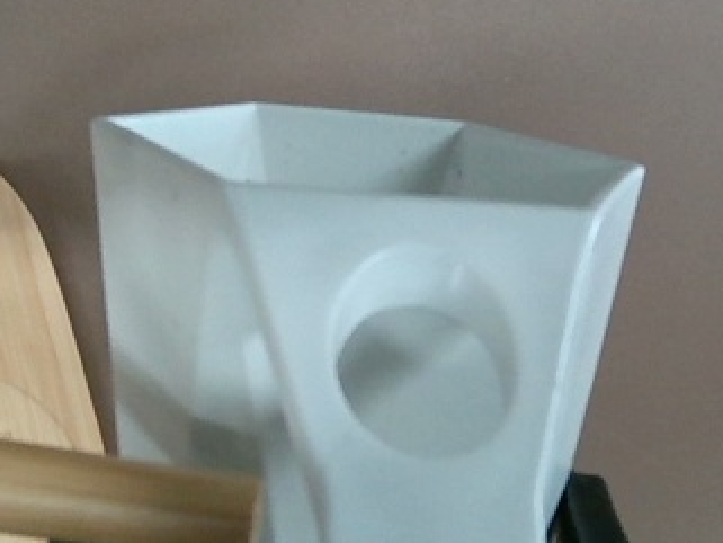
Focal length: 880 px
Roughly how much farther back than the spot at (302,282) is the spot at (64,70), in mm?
about 231 millimeters

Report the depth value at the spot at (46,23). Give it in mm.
about 345 millimeters

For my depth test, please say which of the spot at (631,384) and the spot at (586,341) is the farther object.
the spot at (631,384)

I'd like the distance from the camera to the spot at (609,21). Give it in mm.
about 440 millimeters

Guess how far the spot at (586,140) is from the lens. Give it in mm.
about 446 millimeters

